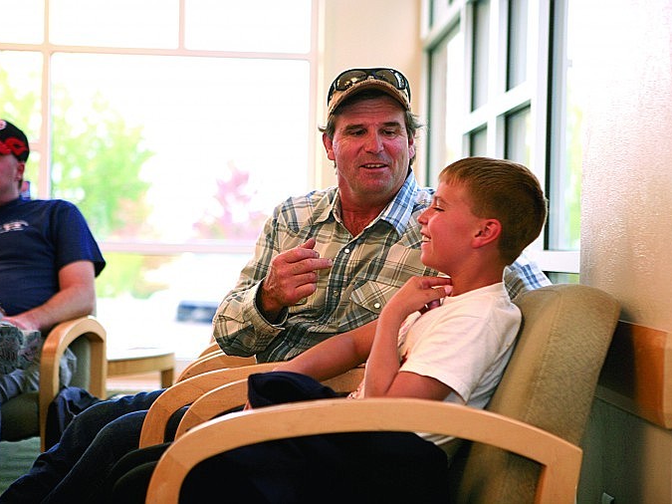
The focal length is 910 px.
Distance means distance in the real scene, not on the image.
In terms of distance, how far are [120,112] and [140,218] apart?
2.42 feet

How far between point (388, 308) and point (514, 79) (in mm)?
2166

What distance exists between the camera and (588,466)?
197 centimetres

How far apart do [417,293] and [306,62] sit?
470cm

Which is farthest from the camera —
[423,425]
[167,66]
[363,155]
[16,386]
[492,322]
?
[167,66]

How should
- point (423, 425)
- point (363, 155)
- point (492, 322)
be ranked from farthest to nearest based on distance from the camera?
point (363, 155)
point (492, 322)
point (423, 425)

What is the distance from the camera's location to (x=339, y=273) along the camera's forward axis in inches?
90.7

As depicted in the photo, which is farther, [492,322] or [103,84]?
[103,84]

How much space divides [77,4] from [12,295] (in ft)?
10.4

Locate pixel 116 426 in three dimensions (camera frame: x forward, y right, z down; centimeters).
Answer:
(206, -50, 40)

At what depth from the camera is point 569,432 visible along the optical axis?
1.48 meters

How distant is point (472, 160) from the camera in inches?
69.0

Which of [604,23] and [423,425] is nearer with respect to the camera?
[423,425]

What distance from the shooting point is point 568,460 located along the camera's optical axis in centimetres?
139

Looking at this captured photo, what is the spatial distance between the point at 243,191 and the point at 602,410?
465 centimetres

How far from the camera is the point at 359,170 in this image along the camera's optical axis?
2.30 m

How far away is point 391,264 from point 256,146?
4158 millimetres

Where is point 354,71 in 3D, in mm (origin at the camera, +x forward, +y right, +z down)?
(2342, 49, -465)

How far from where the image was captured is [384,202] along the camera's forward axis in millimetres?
2346

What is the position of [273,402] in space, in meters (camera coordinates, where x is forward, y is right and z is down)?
(1.52, -0.10, 0.25)

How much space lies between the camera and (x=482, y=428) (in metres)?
1.35

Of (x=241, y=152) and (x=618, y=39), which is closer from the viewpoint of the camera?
(x=618, y=39)

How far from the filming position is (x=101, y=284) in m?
6.25
